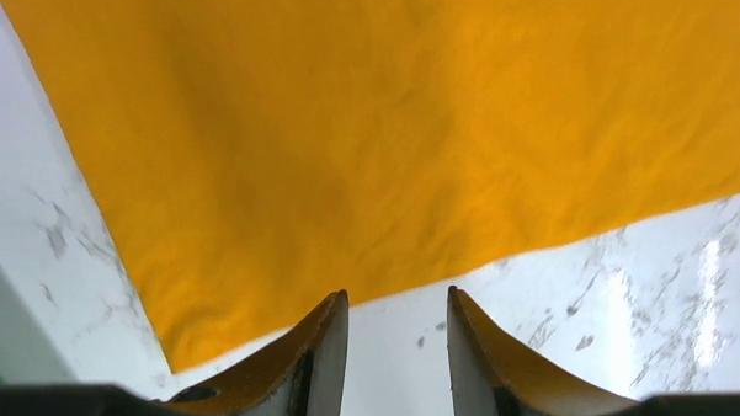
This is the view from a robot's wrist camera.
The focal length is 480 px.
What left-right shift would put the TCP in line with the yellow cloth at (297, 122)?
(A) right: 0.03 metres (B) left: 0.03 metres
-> (B) left: 0.03 metres
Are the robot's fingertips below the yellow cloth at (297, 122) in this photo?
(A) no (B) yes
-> (B) yes
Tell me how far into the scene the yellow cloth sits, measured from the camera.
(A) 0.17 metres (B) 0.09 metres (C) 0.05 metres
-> (A) 0.17 metres
